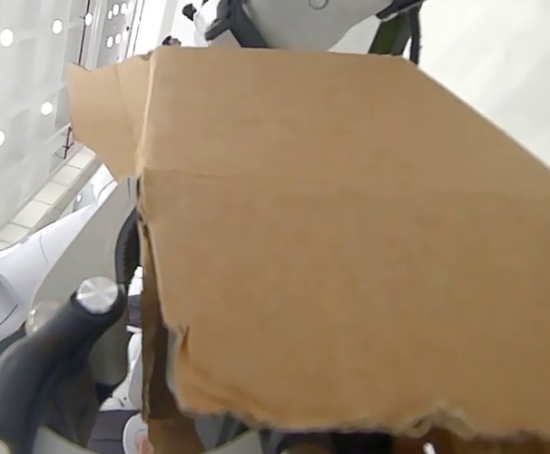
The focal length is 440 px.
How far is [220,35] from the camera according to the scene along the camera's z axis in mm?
170

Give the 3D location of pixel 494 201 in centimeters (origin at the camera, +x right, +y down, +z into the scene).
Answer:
(3.5, -0.5, 7.8)

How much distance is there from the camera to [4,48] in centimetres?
478.9

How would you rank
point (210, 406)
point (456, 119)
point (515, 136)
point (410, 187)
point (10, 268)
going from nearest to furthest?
1. point (210, 406)
2. point (410, 187)
3. point (456, 119)
4. point (515, 136)
5. point (10, 268)

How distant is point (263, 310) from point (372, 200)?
2.6 centimetres

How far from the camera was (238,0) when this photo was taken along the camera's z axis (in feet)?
0.573

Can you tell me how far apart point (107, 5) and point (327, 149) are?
770.4 cm

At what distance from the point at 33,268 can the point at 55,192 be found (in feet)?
21.494

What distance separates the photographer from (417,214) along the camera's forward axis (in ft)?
0.242

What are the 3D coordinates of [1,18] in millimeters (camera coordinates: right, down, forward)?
(-3431, -2642, 4521)

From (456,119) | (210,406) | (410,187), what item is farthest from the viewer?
(456,119)

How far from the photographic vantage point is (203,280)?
0.062m

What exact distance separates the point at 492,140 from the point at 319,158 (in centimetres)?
3.7

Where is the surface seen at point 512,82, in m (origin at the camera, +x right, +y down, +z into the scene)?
(0.215, -0.133, 0.427)

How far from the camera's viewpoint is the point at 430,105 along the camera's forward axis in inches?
4.00

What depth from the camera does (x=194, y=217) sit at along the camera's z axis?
6.7 centimetres

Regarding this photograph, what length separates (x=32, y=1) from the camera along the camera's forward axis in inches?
197.46

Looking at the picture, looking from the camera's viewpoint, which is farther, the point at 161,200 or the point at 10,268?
the point at 10,268

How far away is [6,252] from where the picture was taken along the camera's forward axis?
50.6cm

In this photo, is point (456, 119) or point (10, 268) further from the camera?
point (10, 268)

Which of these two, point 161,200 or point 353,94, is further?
point 353,94

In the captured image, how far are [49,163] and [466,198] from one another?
24.164ft
